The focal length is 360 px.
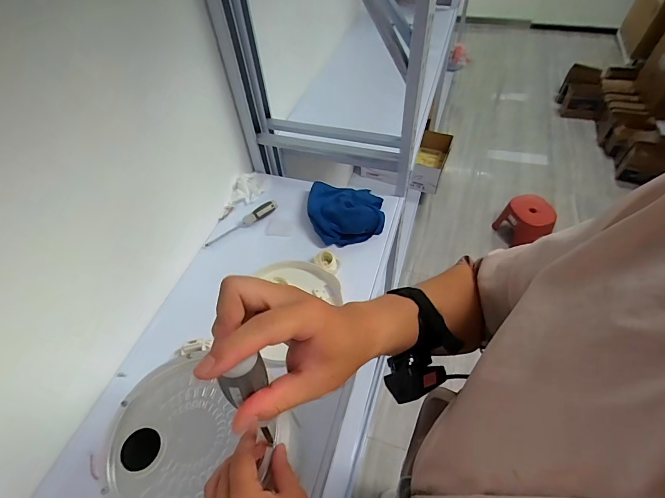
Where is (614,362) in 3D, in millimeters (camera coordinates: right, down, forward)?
(168, 68, 216)

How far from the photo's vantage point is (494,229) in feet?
6.84

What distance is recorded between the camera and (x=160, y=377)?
43.7 cm

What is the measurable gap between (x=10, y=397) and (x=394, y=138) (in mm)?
908

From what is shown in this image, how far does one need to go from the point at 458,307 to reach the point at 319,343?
8.26 inches

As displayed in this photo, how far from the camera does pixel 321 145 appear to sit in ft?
2.96

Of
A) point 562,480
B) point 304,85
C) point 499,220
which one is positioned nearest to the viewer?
point 562,480

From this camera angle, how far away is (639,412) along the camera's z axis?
18.8 centimetres

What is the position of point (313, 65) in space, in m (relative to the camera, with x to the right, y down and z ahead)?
(-0.060, -0.578, 1.142)

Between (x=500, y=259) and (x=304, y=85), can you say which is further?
(x=304, y=85)

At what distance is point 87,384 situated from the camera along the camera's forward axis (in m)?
0.68

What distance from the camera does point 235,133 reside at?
2.906ft

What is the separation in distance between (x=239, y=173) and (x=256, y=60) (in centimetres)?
26.6

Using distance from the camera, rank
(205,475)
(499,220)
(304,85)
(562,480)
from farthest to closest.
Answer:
1. (499,220)
2. (304,85)
3. (205,475)
4. (562,480)

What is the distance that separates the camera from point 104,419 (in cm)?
59.8

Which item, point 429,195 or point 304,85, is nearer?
point 304,85

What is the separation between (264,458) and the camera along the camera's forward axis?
37.1cm

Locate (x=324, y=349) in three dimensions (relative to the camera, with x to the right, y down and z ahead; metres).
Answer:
(-0.005, 0.070, 0.251)

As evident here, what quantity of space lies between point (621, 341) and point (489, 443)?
0.397ft

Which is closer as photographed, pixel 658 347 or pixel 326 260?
pixel 658 347

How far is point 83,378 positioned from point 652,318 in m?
0.83

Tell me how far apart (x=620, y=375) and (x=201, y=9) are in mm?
821

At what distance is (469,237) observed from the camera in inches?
82.28
